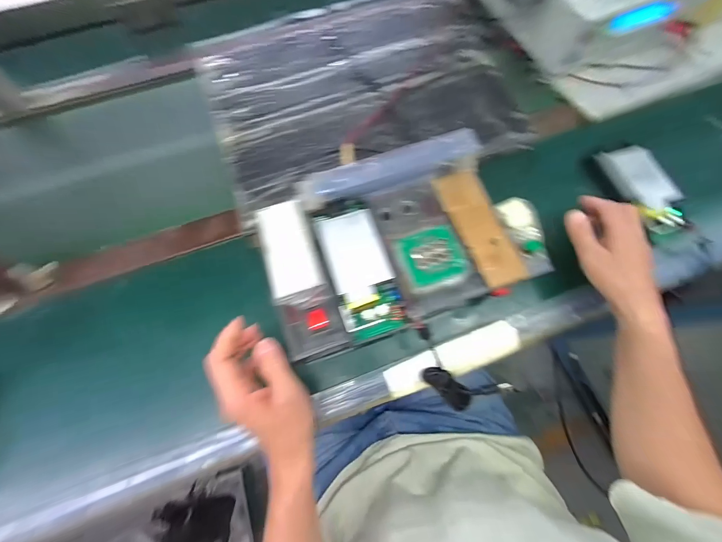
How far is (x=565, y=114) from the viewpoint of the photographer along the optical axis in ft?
1.714

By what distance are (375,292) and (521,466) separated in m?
0.384

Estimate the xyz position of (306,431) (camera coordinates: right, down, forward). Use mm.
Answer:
(-55, 163, 311)

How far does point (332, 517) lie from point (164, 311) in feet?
1.500

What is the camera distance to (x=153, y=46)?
607mm

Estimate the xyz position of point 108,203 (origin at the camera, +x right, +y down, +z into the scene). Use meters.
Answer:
(-0.451, -0.120, 0.545)

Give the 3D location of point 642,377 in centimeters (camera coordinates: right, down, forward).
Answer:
(33.3, 12.6, 36.2)

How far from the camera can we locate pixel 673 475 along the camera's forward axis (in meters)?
0.345

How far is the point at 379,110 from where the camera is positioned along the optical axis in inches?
19.85

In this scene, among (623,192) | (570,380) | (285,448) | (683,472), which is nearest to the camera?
(285,448)

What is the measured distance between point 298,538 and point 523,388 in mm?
1179

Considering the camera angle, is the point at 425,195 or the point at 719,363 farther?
the point at 719,363

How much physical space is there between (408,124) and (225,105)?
12.08 inches

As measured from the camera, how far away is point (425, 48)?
54.9cm

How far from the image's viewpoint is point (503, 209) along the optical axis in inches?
16.38

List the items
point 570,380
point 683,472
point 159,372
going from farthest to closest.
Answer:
point 570,380, point 159,372, point 683,472

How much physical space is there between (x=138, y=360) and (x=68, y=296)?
0.515ft

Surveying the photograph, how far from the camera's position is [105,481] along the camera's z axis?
0.477m

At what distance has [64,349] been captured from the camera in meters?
0.459

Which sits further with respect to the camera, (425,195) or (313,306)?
(425,195)

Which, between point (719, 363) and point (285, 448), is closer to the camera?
point (285, 448)

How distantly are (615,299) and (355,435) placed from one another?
43.2 centimetres

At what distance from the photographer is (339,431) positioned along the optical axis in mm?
526
